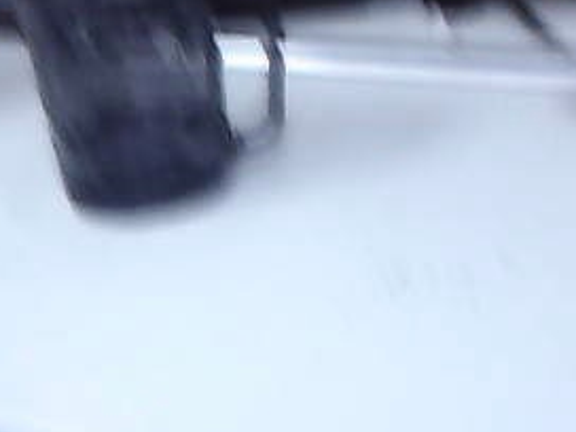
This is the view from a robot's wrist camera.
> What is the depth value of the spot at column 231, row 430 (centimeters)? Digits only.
27.5
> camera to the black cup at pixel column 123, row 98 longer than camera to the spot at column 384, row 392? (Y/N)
Y.
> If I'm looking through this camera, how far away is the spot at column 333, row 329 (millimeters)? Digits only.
314
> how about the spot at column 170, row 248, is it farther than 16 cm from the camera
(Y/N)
Y.
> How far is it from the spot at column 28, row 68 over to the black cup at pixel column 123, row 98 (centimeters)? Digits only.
22.3
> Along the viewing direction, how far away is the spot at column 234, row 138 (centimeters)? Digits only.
45.3
